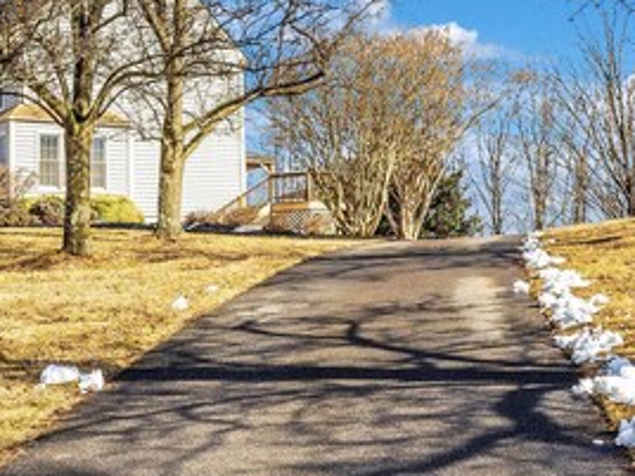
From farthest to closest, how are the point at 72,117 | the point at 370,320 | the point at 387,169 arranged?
the point at 387,169 > the point at 72,117 > the point at 370,320

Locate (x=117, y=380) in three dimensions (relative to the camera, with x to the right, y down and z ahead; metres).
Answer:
(-1.73, 1.21, 8.49)

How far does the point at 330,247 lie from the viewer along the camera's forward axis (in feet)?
61.8

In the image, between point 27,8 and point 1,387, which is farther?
point 27,8

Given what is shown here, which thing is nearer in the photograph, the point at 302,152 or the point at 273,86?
the point at 273,86

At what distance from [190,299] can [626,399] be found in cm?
642

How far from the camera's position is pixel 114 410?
24.7 ft

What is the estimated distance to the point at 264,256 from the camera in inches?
651

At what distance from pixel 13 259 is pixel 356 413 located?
11.1 metres

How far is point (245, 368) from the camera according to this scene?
8588 mm

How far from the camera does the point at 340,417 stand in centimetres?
701

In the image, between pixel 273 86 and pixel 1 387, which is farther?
pixel 273 86

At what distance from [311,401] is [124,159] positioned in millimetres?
26108

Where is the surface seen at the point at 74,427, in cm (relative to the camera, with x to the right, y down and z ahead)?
(-177, 136, 722)

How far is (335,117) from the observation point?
30.9 meters

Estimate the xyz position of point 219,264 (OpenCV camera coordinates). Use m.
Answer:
(-1.59, 0.39, 15.63)

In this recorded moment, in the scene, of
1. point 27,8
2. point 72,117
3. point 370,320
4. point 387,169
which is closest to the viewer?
point 370,320

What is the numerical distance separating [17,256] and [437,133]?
17.9m

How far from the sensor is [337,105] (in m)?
30.6

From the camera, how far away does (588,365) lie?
7877 millimetres

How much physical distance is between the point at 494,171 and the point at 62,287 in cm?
2736

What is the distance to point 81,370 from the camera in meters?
8.81

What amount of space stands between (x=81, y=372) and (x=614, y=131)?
2318 centimetres
